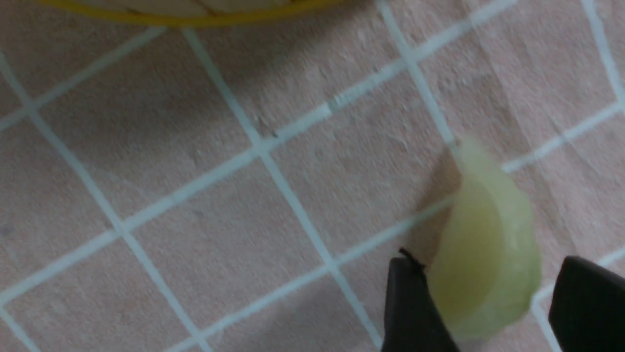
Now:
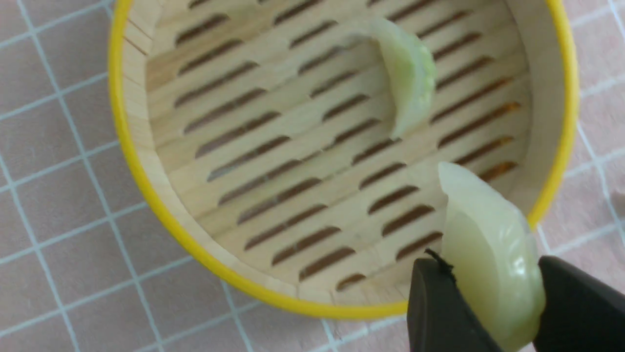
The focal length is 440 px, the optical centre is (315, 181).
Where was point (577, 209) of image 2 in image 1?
out of view
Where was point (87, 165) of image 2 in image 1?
out of view
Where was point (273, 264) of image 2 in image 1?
out of view
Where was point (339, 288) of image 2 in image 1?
out of view
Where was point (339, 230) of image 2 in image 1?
out of view
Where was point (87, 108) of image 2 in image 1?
out of view
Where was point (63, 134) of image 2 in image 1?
out of view
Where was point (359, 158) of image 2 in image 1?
out of view
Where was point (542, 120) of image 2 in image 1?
out of view
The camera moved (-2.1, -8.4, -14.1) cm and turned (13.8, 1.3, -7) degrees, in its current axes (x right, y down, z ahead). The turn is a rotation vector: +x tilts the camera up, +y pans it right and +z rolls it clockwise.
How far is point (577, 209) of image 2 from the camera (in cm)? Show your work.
In image 1: out of view, so can't triangulate
Depth by eye ≈ 27.5 cm
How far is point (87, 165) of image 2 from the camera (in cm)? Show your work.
In image 1: out of view, so can't triangulate
Depth by eye ≈ 26.1 cm
